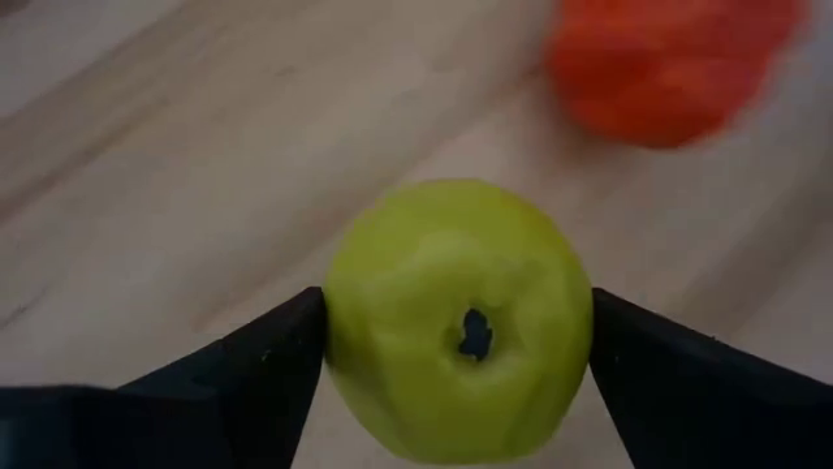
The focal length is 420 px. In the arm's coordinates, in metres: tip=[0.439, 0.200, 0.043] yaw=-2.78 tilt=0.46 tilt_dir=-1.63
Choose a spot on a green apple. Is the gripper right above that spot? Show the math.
Green apple: pixel (454, 319)
Where the gripper would land: (458, 311)
Error right in the picture ≈ -0.008 m
Error up in the picture ≈ 0.001 m
Picture right, in the arm's axes = (cos(yaw), sin(yaw)) = (cos(-2.78), sin(-2.78)) = (-0.935, -0.354)
Picture up, in the arm's axes = (-sin(yaw), cos(yaw)) = (0.354, -0.935)
Move = error right · picture right + error up · picture up = -0.008 · (-0.935, -0.354) + 0.001 · (0.354, -0.935) = (0.008, 0.002) m
Goal = tip + move = (0.439, 0.200) + (0.008, 0.002) = (0.447, 0.202) m
Distance to move = √(0.008² + 0.002²) = 0.008 m
Lined up (within 0.02 m)? 0.008 < 0.02, so yes
